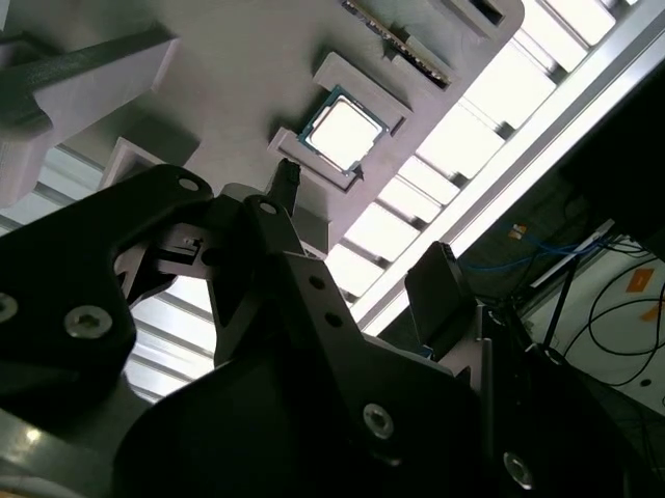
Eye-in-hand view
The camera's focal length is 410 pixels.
| the spot at 329,40 range from camera | 8 inches |
| the spot at 158,241 range from camera | 4 inches |
| the spot at 36,95 range from camera | 4 inches |
| the spot at 392,63 range from camera | 9 inches |
